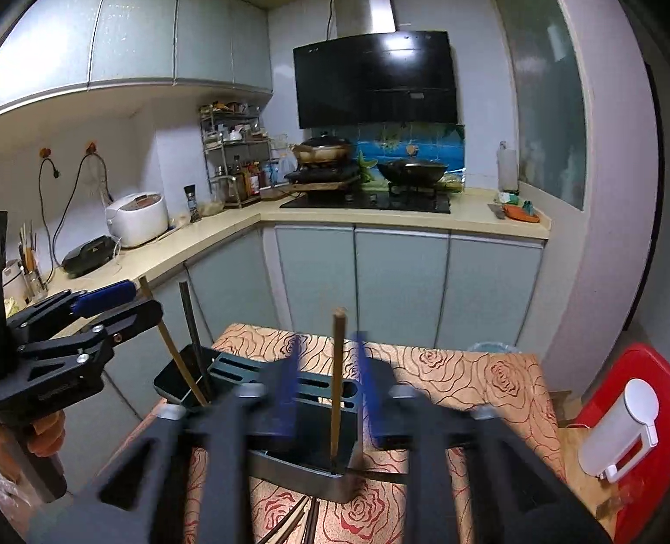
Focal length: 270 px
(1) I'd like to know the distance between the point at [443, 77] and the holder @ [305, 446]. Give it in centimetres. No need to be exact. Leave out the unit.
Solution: 144
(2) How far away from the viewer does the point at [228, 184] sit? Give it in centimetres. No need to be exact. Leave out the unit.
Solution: 127
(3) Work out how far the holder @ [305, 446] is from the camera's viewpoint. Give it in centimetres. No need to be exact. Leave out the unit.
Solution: 24
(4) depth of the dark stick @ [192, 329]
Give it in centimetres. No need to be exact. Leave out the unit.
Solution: 22
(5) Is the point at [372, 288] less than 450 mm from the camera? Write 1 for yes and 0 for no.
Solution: 0
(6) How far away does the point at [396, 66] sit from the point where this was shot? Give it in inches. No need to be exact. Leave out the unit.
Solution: 39
